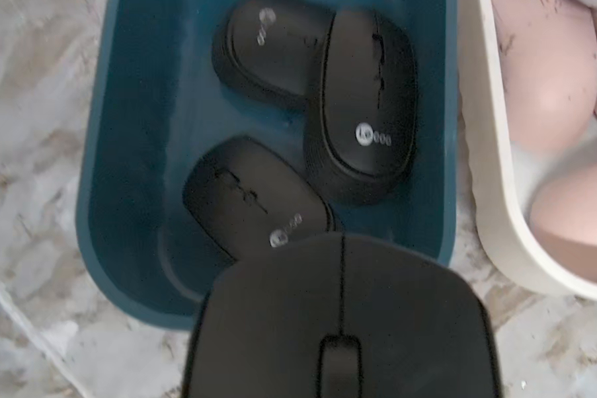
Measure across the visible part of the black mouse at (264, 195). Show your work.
Actual size ≈ 5.2 cm
Edges: (215, 243), (293, 169)
Size in pixels = √((293 - 215)² + (243 - 169)²) = 108 px
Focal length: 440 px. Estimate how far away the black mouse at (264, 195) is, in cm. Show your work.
Depth = focal length · actual size / size in pixels = 440 · 5.2 / 108 = 21.2 cm
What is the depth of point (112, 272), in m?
0.185
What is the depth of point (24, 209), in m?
0.245
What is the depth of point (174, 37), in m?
0.259
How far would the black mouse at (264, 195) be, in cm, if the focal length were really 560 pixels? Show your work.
Depth = focal length · actual size / size in pixels = 560 · 5.2 / 108 = 27.0 cm
